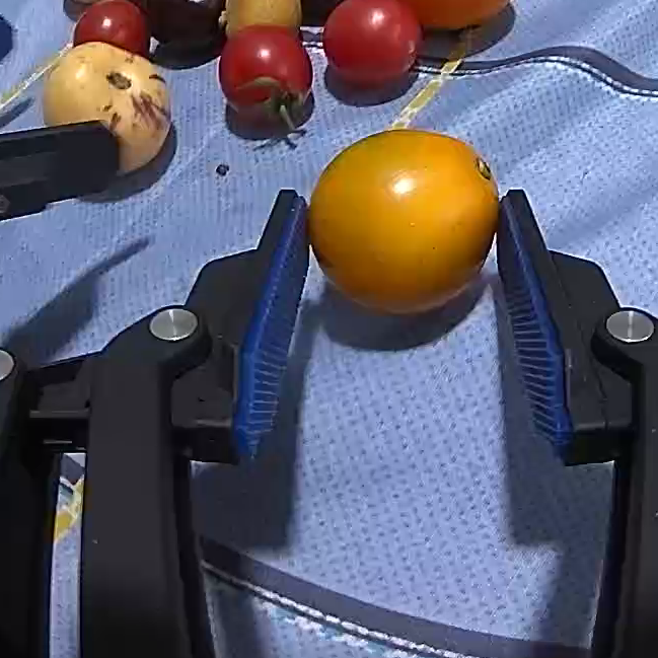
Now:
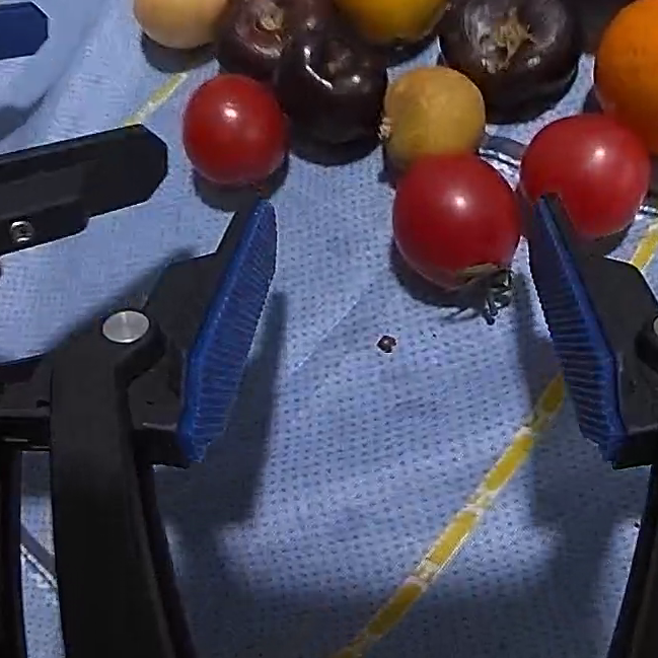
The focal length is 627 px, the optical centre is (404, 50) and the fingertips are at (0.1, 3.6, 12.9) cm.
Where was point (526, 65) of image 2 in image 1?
out of view
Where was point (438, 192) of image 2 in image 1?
[249, 48]
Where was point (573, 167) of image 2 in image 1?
[354, 27]
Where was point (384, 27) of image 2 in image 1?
out of view
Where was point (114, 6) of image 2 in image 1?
out of view
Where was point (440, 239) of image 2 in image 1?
[246, 77]
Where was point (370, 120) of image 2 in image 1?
[216, 21]
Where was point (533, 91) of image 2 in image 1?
out of view
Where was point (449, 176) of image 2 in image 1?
[258, 38]
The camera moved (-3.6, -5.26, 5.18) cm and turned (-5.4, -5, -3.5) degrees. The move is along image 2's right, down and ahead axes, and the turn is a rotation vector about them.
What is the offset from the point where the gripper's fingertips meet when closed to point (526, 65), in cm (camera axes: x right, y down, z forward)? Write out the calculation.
Match in image 1: out of view, so can't triangulate
Depth by eye ≈ 16.6 cm
Right of the camera = (x - centre x) * depth / focal length = (526 - 404) * 16.6 / 627 = 3.2 cm
Down from the camera = (y - centre y) * depth / focal length = (65 - 50) * 16.6 / 627 = 0.4 cm
Offset = (right, down, depth) - fingertips = (3.2, 0.4, 16.6) - (0.1, 3.6, 12.9) = (3.1, -3.2, 3.7) cm
Between the fingers? no
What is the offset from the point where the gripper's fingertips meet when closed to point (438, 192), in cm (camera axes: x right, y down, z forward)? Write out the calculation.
Match in image 1: (249, 48)
Lens distortion: small
Corrected for the turn = (249, 48) rotated by (5.4, 5, 3.5) degrees = (308, -18)
Disparity in y = -18 - 192 = -210 px
Pixels from centre = -18 - 50 = -68 px
Depth = (focal length * move down - pixels from centre * move ahead) / disparity = (627 * (-5.26) - (-68) * 5.18) / (-210) = (-3298.02 - (-352.24)) / (-210) = -2945.78 / (-210) = 14.0 cm
Right of the camera = (x - centre x) * depth / focal length = (438 - 404) * 14.0 / 627 = 0.8 cm
Down from the camera = (y - centre y) * depth / focal length = (192 - 50) * 14.0 / 627 = 3.2 cm
Offset = (right, down, depth) - fingertips = (0.8, 3.2, 14.0) - (0.1, 3.6, 12.9) = (0.7, -0.4, 1.1) cm
Between the fingers? maybe
